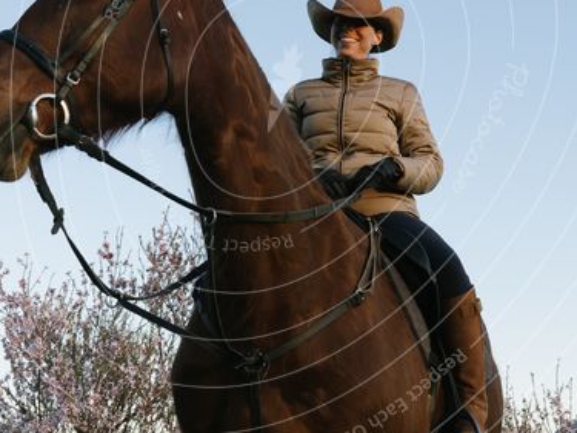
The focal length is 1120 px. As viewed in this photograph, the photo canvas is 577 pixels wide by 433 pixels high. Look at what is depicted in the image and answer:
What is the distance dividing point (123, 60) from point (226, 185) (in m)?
0.84

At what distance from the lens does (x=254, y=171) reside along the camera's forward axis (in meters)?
6.01

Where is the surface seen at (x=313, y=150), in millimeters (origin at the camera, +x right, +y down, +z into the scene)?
(163, -440, 7446)

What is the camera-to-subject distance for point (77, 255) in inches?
228

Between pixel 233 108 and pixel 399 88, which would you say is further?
pixel 399 88

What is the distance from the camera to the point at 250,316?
6.05 meters

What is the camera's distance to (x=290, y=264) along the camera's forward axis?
6.11 meters

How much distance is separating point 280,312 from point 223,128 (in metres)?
1.03

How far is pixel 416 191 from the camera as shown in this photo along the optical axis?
7294 mm

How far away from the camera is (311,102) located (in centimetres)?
751

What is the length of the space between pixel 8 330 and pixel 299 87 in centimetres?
671

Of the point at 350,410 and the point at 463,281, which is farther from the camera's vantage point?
the point at 463,281

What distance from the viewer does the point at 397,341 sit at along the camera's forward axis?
6661 mm

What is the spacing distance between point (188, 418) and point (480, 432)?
180cm

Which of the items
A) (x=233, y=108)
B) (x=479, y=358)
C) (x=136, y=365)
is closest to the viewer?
(x=233, y=108)

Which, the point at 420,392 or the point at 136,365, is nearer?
the point at 420,392

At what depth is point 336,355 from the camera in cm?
616

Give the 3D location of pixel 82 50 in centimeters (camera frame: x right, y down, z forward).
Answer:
(-104, -84, 563)

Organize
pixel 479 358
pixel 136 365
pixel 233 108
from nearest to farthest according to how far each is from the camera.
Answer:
pixel 233 108
pixel 479 358
pixel 136 365

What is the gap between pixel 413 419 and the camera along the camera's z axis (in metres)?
6.55

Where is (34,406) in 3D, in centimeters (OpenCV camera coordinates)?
(-288, 214, 1294)

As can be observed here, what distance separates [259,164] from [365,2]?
2408mm

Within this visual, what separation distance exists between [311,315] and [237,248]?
582mm
